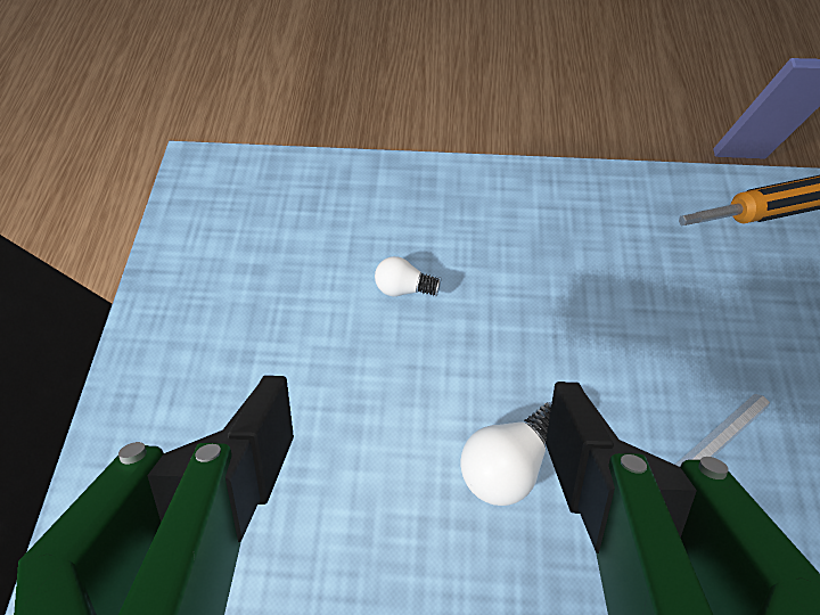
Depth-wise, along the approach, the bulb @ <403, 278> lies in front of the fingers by 13 cm.
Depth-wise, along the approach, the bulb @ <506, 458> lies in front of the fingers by 6 cm.
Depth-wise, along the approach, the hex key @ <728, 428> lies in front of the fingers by 9 cm.
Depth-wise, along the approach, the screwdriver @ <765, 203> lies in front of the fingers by 17 cm.
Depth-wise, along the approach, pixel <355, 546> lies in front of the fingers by 5 cm.
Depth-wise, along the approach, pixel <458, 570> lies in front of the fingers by 5 cm.
